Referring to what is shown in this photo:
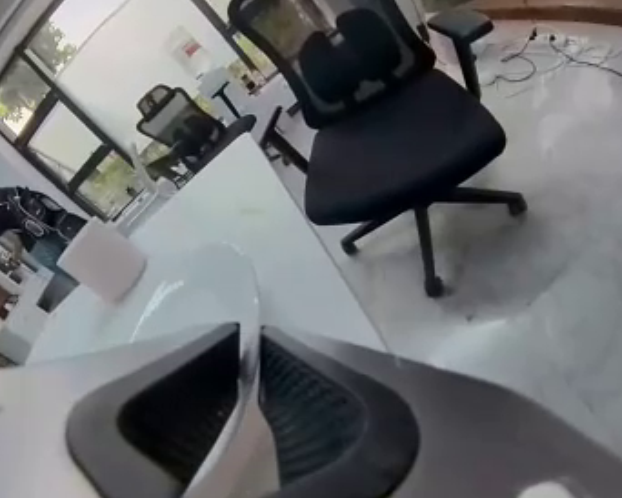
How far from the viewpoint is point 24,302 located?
179.6cm

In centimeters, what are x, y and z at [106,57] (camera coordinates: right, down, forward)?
(-197.6, -185.4, 178.8)

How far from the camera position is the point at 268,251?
205 mm

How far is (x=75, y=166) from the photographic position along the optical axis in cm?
229.6

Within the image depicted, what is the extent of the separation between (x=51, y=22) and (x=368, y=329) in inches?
140.42

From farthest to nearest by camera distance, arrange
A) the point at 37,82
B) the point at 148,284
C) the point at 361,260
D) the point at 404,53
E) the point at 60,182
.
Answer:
the point at 60,182 > the point at 37,82 > the point at 361,260 > the point at 404,53 > the point at 148,284

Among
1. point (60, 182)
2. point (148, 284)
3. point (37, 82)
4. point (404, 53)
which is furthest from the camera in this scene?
point (60, 182)

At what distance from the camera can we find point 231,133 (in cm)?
175.4

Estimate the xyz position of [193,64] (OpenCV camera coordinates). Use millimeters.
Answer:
(-910, -1482, 1749)

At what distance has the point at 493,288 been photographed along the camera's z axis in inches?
30.89

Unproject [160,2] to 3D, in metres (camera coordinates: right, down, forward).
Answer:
(-1.332, -2.298, 1.665)

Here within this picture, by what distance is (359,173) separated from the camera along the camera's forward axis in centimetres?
69.9

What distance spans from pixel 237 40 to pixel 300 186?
171.9cm

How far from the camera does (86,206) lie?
2573 mm

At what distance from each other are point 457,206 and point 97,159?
328.3 centimetres

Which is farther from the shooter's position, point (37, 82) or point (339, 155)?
point (37, 82)

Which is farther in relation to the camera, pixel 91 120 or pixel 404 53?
pixel 91 120

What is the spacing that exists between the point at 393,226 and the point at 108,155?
116.33 inches

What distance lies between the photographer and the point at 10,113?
1.633m

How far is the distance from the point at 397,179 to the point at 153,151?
281.5 cm

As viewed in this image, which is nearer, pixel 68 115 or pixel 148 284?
pixel 148 284

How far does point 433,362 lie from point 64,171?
368.1 centimetres

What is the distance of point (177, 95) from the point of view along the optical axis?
1761mm
